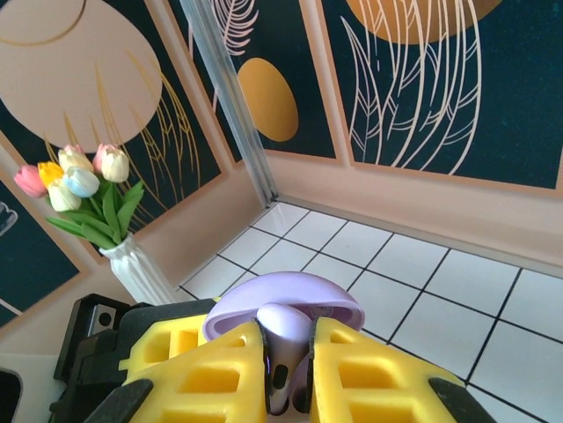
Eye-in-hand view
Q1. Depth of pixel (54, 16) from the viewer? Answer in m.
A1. approx. 0.532 m

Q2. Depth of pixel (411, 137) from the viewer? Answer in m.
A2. approx. 0.537 m

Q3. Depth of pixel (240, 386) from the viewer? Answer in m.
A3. approx. 0.061 m

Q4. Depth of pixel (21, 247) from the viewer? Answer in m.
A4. approx. 0.560 m

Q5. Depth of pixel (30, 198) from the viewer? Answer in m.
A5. approx. 0.556 m

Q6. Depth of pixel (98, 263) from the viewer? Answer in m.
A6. approx. 0.648 m

